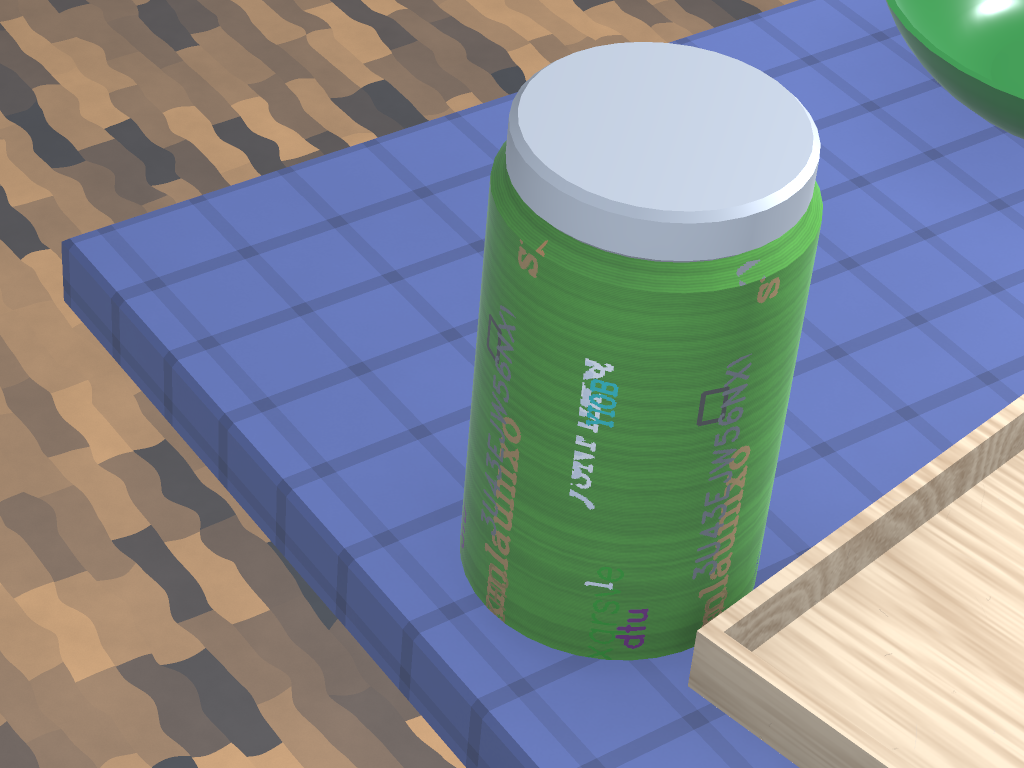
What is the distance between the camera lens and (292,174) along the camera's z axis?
87.0cm

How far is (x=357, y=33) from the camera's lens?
224.8 cm

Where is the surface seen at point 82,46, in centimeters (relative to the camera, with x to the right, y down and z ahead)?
(-35.7, -28.1, 220.2)

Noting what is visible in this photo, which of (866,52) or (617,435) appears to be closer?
(617,435)

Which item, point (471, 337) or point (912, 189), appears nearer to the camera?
point (471, 337)

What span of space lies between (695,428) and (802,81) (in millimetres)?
312

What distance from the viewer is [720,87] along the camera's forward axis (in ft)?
2.15

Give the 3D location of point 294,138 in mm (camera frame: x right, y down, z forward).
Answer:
(-175, -197, 2123)

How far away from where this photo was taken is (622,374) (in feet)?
2.10

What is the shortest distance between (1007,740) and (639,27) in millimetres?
1646

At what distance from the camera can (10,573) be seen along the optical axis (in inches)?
67.83

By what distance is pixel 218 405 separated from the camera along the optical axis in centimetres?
77.9

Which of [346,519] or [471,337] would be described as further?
[471,337]

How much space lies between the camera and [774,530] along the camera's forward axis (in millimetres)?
755

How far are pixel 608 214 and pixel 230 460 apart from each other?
204 millimetres

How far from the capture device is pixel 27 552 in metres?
1.74

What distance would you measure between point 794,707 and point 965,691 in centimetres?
5.8

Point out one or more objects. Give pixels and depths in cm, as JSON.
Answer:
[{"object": "jar", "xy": [636, 344], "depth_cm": 63.3}]
